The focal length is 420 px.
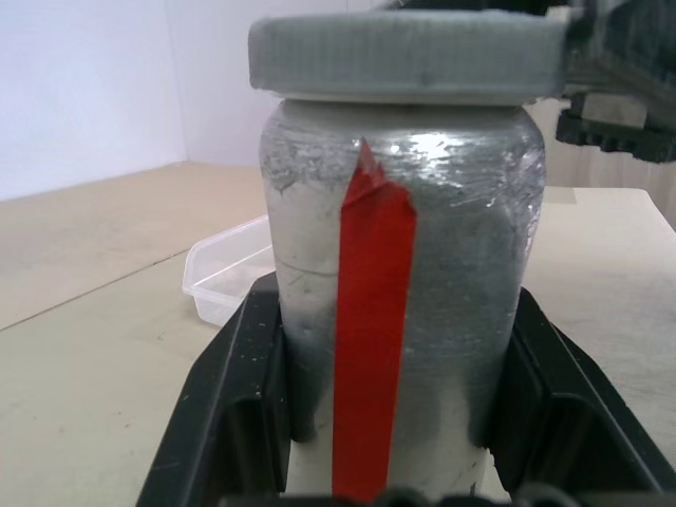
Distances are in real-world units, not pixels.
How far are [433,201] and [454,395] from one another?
31 millimetres

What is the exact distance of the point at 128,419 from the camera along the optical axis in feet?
0.573

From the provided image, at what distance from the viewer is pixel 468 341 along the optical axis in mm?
61

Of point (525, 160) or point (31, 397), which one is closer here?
point (525, 160)

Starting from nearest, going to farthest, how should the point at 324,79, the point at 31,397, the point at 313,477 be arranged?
the point at 324,79 < the point at 313,477 < the point at 31,397

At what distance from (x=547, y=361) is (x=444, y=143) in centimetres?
3.7

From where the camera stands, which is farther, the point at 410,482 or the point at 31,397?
the point at 31,397

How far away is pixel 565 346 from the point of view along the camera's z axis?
0.066 meters

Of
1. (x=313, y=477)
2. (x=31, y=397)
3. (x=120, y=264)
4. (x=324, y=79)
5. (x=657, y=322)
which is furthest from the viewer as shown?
(x=120, y=264)

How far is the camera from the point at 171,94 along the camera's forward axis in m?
0.770

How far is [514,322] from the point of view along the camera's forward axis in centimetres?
7.1

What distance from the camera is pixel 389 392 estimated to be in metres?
0.063

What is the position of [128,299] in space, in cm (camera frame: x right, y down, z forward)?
(-14.1, 3.0, 28.0)

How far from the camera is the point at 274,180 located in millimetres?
62

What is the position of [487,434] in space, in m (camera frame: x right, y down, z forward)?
(0.026, 0.032, 0.073)

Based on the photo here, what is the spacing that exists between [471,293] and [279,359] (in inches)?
1.23

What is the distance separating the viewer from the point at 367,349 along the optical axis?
6.1cm

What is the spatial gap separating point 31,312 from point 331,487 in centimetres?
27.2

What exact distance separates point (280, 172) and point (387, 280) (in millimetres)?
22

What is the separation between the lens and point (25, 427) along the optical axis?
17.0cm

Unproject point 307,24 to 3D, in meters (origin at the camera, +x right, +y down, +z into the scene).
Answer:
(-0.004, -0.031, 0.055)

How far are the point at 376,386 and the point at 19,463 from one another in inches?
6.47

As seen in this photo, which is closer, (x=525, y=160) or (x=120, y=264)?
(x=525, y=160)
